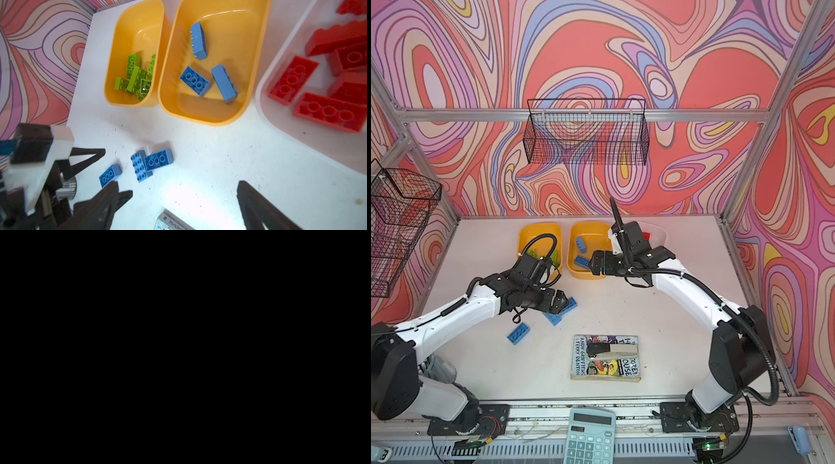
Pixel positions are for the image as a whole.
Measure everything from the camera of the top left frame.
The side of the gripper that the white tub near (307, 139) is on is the right.
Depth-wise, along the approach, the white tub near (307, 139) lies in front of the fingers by 0.094 m.
